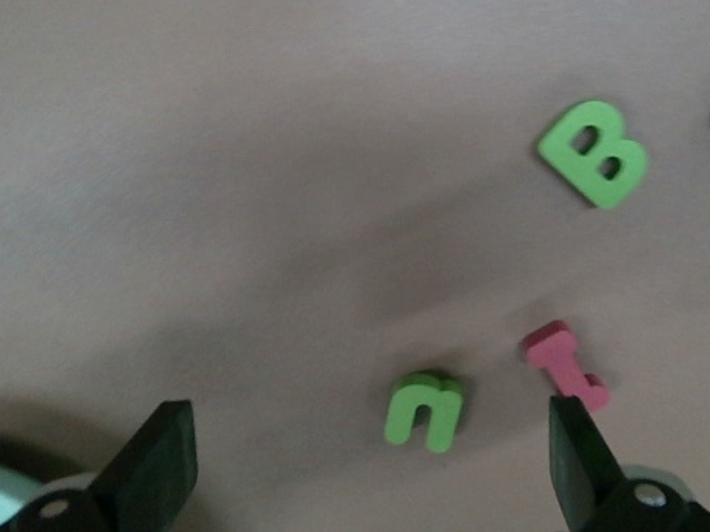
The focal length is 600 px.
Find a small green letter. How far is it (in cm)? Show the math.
Pixel: (604, 189)
Endpoints: (562, 116), (635, 188)
Span in pixels = √((635 - 562)² + (188 - 116)²) = 103 px
Actual span ≈ 3.2 cm
Depth = focal length × actual span / span in pixels = 600 × 3.2 / 103 = 18.6 cm
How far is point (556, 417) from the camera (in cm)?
13.8
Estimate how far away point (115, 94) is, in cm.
19.0
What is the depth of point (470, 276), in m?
0.201
